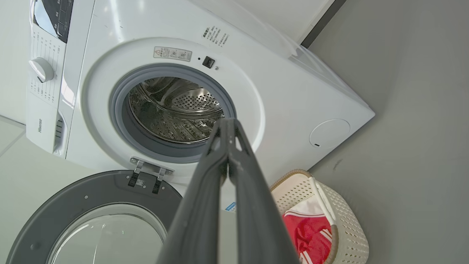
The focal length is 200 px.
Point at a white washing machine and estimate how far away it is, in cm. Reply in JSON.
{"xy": [157, 62], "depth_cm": 45.6}
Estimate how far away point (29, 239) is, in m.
0.46
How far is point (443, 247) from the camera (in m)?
0.34
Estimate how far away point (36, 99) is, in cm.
50.8
